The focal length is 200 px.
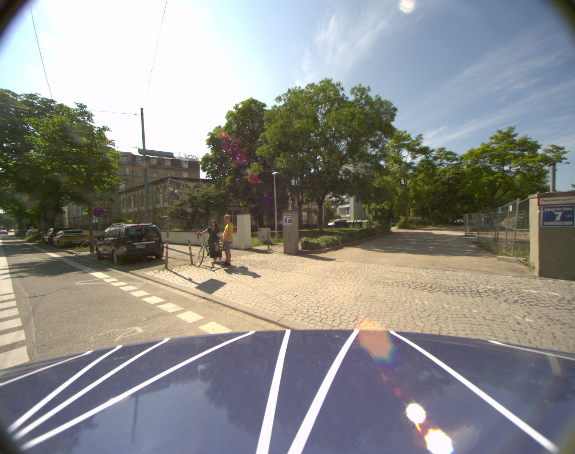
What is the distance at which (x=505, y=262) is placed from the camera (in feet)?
21.5

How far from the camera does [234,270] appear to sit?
7020 millimetres

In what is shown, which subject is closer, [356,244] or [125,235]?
[125,235]

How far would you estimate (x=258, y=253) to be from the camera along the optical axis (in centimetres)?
1010

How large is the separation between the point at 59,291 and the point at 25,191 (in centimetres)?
3178

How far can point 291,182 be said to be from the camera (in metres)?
14.3

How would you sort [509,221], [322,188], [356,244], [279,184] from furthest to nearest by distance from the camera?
[279,184] → [322,188] → [356,244] → [509,221]

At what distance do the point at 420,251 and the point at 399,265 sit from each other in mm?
3923

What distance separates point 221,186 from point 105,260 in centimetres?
1728

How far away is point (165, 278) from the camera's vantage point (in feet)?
21.3

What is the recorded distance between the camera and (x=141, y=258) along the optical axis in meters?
8.04

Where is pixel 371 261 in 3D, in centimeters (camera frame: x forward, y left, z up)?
(765, -316, -122)

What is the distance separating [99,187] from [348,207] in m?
59.3

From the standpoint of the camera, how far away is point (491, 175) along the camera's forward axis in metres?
23.0

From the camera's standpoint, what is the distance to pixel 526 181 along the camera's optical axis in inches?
907

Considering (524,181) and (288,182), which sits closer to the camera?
(288,182)

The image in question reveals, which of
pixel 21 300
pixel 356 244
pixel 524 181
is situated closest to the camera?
pixel 21 300

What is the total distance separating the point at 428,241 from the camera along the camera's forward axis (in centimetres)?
1462

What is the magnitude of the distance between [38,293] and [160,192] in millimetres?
27679

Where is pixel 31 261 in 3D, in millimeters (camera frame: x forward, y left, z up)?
(10542, 13415, -1663)

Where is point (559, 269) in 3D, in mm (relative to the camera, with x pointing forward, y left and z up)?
(4566, -6124, -919)

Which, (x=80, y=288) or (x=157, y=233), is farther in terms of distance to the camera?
(x=157, y=233)

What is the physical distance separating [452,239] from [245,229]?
611 inches
